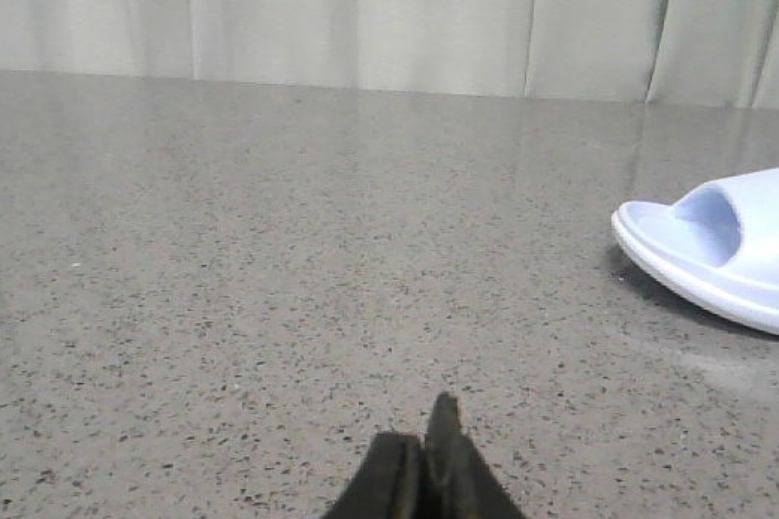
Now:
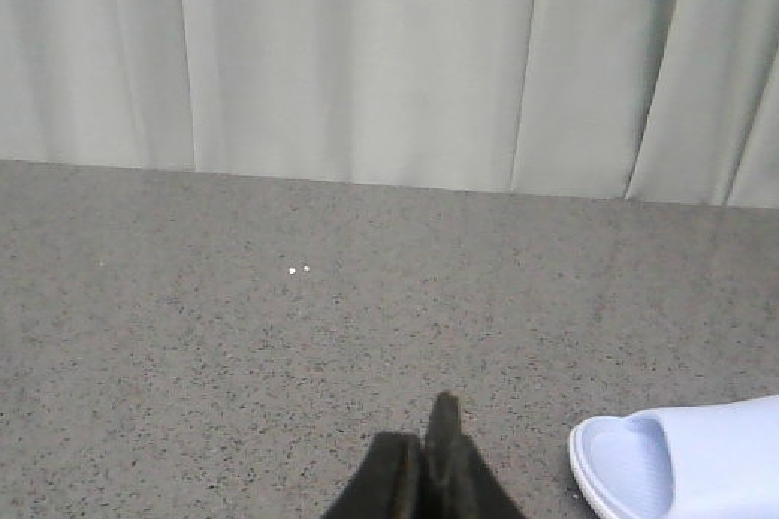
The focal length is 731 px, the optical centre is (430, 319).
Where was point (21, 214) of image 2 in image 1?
[9, 100]
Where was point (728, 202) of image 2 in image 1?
[754, 104]
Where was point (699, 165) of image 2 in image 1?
[722, 62]
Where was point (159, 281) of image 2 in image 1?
[152, 141]
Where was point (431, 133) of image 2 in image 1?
[441, 31]
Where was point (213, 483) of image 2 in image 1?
[205, 265]
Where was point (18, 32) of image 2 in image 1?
out of view
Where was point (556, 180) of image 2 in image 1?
[573, 82]
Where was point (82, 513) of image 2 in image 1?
[53, 282]
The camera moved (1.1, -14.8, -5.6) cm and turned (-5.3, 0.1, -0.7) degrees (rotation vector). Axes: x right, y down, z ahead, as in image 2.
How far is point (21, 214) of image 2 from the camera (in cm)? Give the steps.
Match in image 1: (9, 100)
Lens distortion: small
Corrected for the turn = (9, 100) rotated by (5.3, -0.1, 0.7) degrees = (-4, 18)
Disparity in y = 18 - 214 = -196 px
Pixels from centre = 18 - 319 = -301 px
Depth = (focal length × move down - pixels from centre × move ahead) / disparity = (731 × (-14.8) - (-301) × (-5.6)) / (-196) = (-10818.8 - 1685.6) / (-196) = -12504.4 / (-196) = 63.8 cm
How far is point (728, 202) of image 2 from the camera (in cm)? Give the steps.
Match in image 1: (754, 104)
Lens distortion: small
Corrected for the turn = (754, 104) rotated by (5.3, -0.1, 0.7) degrees = (766, 33)
Disparity in y = 33 - 202 = -169 px
Pixels from centre = 33 - 319 = -286 px
Depth = (focal length × move down - pixels from centre × move ahead) / disparity = (731 × (-14.8) - (-286) × (-5.6)) / (-169) = (-10818.8 - 1601.6) / (-169) = -12420.4 / (-169) = 73.5 cm
